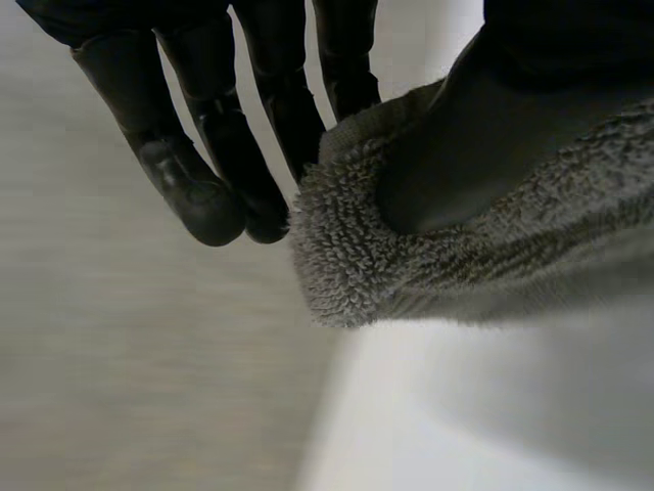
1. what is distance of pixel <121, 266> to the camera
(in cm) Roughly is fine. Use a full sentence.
Relative to the camera, pixel <121, 266> sits at a depth of 48 centimeters.
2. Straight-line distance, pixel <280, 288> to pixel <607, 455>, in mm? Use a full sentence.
Measured in 3D, the distance from pixel <280, 288> to pixel <607, 455> is 389 millimeters.
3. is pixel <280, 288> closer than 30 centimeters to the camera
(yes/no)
No
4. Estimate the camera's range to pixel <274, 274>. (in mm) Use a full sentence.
Pixel <274, 274> has a depth from the camera of 541 millimeters.
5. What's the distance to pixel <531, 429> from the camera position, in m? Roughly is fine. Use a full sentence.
In camera coordinates, pixel <531, 429> has a depth of 0.28 meters.
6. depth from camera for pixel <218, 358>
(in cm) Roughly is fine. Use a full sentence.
The camera is separated from pixel <218, 358> by 51 centimeters.
